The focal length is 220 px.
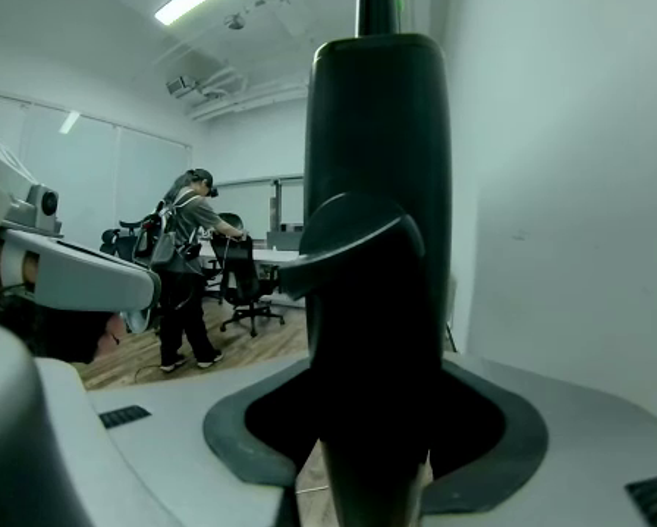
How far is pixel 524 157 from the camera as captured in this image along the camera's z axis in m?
0.56

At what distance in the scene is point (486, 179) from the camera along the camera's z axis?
0.99m

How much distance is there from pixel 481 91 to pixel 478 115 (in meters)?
0.15

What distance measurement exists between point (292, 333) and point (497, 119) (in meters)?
2.46

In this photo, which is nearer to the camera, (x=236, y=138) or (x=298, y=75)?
(x=298, y=75)

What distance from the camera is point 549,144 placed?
39.7 cm

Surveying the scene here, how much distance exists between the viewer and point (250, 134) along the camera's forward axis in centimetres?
296.9

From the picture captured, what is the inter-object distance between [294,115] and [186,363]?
10.207 feet

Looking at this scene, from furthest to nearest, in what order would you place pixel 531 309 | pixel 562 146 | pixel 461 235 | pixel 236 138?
pixel 236 138
pixel 461 235
pixel 531 309
pixel 562 146

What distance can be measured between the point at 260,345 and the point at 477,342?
73.42 inches

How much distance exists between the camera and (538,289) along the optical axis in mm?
518

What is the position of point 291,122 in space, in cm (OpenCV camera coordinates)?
(-57.6, -190.6, 270.8)

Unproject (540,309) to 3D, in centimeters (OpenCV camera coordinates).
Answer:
(65.6, 16.8, 50.6)

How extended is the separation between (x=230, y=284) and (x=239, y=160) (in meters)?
1.91

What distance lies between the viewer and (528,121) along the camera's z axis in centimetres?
48.1

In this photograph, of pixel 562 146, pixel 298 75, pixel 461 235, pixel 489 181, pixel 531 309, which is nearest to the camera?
pixel 562 146

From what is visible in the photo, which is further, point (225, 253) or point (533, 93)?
point (225, 253)

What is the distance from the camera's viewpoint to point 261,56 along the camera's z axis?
2356mm

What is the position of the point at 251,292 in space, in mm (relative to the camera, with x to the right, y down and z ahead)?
(-803, 310, 2319)

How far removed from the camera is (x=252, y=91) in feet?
8.07

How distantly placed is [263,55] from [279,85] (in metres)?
0.72

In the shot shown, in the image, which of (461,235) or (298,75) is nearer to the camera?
(461,235)

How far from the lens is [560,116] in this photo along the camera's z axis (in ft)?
1.02
